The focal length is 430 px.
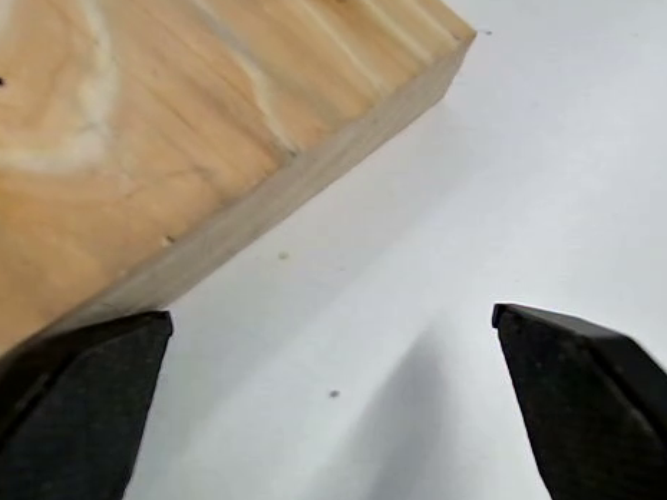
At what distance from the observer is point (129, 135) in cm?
9.7

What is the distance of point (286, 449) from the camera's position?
0.337 ft

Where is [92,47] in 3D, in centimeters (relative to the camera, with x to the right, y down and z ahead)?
(-5.5, -4.6, 10.4)

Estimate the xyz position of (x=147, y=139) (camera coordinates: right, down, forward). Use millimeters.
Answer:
(-41, -24, 97)

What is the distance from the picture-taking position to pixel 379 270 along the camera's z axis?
0.127 meters

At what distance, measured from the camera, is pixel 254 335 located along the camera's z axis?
113 mm

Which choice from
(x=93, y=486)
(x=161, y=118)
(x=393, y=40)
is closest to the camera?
(x=93, y=486)

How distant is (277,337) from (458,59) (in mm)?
108

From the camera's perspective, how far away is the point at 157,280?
9.5 centimetres

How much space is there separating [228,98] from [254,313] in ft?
0.178

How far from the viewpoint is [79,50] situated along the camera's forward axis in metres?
0.103

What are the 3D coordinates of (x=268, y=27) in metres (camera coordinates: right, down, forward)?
(-0.017, -0.060, 0.122)

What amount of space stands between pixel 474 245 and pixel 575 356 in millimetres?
72

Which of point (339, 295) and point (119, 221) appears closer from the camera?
point (119, 221)

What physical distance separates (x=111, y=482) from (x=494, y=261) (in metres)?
0.114

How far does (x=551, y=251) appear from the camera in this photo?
141 millimetres

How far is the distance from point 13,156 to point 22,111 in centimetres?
1.2

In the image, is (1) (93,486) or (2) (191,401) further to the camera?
(2) (191,401)

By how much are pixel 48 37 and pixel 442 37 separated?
0.348 ft

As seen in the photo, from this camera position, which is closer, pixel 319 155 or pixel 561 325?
pixel 561 325

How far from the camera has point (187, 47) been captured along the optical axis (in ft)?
0.365

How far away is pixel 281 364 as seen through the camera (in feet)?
0.364

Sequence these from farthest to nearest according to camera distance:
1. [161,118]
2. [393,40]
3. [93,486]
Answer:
[393,40] > [161,118] > [93,486]
